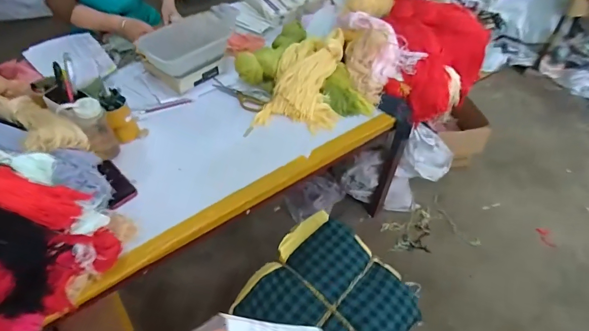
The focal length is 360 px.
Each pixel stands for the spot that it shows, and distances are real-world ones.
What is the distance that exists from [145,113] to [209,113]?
19.6cm

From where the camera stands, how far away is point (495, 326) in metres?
1.267

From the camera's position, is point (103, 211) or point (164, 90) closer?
point (103, 211)

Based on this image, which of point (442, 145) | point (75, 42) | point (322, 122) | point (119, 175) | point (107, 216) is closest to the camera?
point (107, 216)

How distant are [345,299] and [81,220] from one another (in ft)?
2.130

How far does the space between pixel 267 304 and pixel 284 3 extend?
3.732ft

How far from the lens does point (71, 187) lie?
0.815 meters

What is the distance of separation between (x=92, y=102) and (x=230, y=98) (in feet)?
1.283

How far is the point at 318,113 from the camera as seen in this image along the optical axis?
1.111 meters

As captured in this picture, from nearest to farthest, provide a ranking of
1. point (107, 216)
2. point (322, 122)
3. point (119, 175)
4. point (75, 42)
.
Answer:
1. point (107, 216)
2. point (119, 175)
3. point (322, 122)
4. point (75, 42)

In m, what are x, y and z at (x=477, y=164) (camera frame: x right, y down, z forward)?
(0.820, -0.006, 1.619)

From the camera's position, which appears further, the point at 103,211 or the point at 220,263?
the point at 220,263

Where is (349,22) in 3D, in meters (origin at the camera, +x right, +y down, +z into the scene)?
(0.192, -0.503, 1.270)

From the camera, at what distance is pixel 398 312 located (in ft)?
3.002

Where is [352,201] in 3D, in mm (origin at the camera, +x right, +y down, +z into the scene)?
(254, 158, 1595)

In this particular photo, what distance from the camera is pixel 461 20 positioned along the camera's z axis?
1.143m

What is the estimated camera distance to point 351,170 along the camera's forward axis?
4.873 feet

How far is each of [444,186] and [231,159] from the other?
1.077 m

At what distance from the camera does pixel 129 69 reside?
1221 mm

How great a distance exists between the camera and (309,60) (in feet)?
3.653

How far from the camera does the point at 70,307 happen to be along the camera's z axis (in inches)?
29.12

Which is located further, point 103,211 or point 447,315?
point 447,315

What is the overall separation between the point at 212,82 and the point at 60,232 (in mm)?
646
